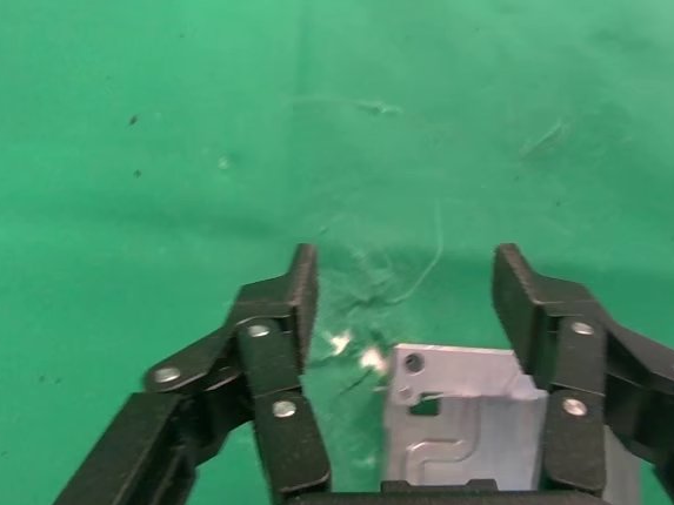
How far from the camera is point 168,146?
0.740ft

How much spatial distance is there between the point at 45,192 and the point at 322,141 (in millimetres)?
117

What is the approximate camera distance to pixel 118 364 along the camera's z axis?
8.36 inches

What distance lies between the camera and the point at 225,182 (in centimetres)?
22.4

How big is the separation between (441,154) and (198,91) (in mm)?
111

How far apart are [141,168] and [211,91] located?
0.148 feet

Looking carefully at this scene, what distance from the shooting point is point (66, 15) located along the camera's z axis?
23.3 centimetres

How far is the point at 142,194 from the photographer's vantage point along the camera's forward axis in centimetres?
22.2

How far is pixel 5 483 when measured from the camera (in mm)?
206

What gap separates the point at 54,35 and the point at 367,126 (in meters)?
0.141

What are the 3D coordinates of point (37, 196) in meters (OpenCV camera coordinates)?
(-0.123, -0.023, 0.221)

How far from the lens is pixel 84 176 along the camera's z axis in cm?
22.3

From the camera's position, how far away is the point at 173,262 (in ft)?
0.718

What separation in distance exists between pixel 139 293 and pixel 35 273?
4.2 cm

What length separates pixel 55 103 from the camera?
22.7 centimetres

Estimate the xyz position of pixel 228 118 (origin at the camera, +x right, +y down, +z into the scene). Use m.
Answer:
(-0.047, -0.059, 0.228)

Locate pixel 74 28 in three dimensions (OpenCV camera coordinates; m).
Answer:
(-0.114, -0.098, 0.232)
